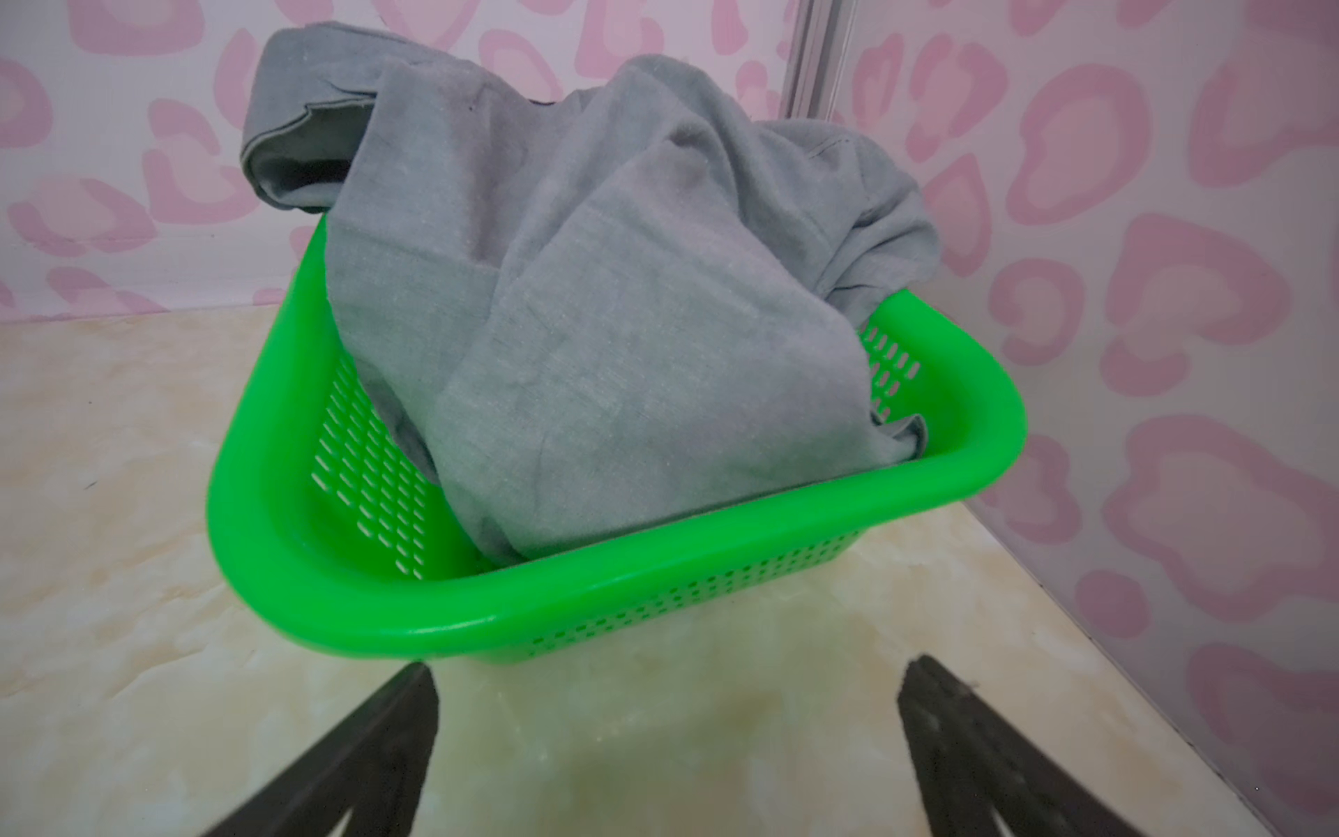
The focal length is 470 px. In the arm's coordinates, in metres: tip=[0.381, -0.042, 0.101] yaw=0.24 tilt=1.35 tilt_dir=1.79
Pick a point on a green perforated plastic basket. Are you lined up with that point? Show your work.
Green perforated plastic basket: at (337, 573)
Going straight down, the gripper lands at: (646, 821)
Gap right in the picture ≈ -0.073 m
Gap up in the picture ≈ 0.021 m
Picture right, in the arm's axes = (cos(yaw), sin(yaw)) = (cos(0.24), sin(0.24)) = (0.971, 0.238)
Picture up, in the arm's axes = (-sin(yaw), cos(yaw)) = (-0.238, 0.971)
Move = gap right * picture right + gap up * picture up = -0.073 * (0.971, 0.238) + 0.021 * (-0.238, 0.971) = (-0.076, 0.003) m
Target = tip + move = (0.381, -0.042) + (-0.076, 0.003) = (0.305, -0.039) m
Length of the move = sqrt((-0.076)^2 + 0.003^2) = 0.076 m
Lined up (within 0.02 m)? 0.076 >= 0.02, so no
